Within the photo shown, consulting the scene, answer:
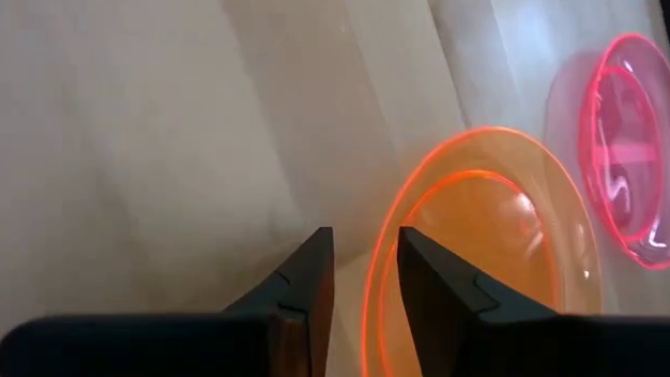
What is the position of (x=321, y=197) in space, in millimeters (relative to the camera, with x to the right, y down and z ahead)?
(-5, 3, 123)

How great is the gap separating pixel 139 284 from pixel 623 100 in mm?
302

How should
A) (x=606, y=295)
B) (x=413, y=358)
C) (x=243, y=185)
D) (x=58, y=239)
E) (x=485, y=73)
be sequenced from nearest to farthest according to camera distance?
1. (x=58, y=239)
2. (x=243, y=185)
3. (x=413, y=358)
4. (x=485, y=73)
5. (x=606, y=295)

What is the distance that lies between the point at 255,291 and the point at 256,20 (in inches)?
3.60

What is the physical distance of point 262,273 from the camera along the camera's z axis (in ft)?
0.36

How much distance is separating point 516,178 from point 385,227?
3.29 inches

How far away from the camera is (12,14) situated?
0.283 ft

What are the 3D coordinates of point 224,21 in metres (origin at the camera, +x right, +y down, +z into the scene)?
(-0.035, -0.053, 0.111)

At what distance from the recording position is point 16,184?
0.08 meters

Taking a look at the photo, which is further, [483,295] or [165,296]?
[165,296]

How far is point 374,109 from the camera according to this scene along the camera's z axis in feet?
0.45

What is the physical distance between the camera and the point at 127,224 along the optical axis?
9.4 centimetres

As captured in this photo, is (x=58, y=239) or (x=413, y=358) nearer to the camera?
(x=58, y=239)

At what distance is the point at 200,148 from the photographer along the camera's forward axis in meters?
0.10

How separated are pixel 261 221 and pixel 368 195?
1.66 inches

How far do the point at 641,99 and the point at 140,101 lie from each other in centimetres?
31.9

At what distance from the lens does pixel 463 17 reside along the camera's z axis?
0.541 feet

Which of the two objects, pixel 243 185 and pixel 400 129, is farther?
pixel 400 129

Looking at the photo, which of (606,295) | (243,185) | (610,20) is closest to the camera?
(243,185)

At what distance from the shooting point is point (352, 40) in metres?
0.13

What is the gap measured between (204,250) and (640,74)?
0.32 meters

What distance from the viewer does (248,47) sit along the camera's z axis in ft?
0.37

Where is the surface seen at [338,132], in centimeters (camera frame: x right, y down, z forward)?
(0.1, -2.1, 12.8)
